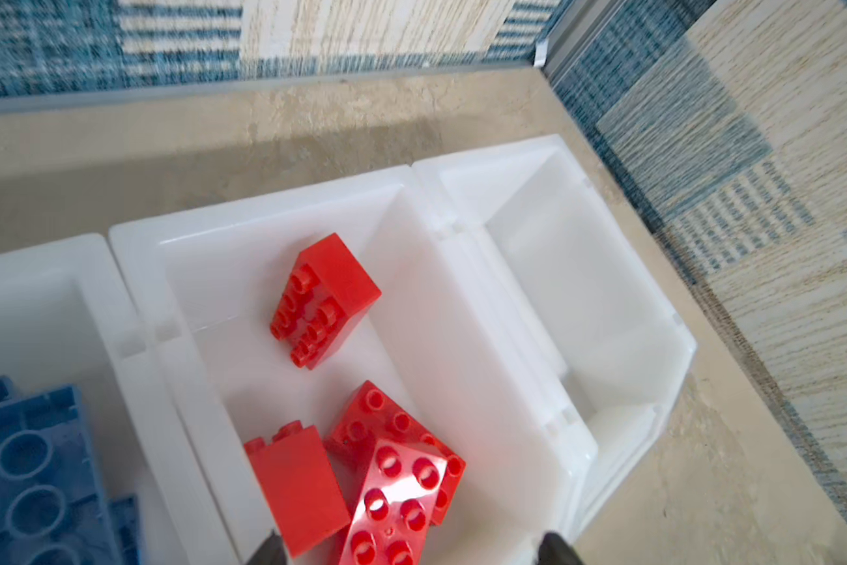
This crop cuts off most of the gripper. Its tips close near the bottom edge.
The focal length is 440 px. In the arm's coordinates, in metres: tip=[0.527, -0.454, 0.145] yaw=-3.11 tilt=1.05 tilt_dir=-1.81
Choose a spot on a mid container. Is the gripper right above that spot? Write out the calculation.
Mid container: at (461, 358)
Where the gripper would land: (289, 564)
Offset right in the image ≈ 0.053 m
Offset up in the image ≈ 0.074 m
Image right, in the arm's axes = (cos(yaw), sin(yaw)) = (cos(-3.11), sin(-3.11)) = (-1.000, -0.032)
Image up, in the arm's axes = (-sin(yaw), cos(yaw)) = (0.032, -1.000)
Move = offset right × image right + offset up × image up = 0.053 × (-1.000, -0.032) + 0.074 × (0.032, -1.000) = (-0.051, -0.076) m
Target = tip + move = (0.527, -0.454) + (-0.051, -0.076) = (0.476, -0.530) m
Distance to move = √((-0.051)² + (-0.076)²) = 0.092 m
Lined up (within 0.02 m)? 0.092 ≥ 0.02, so no
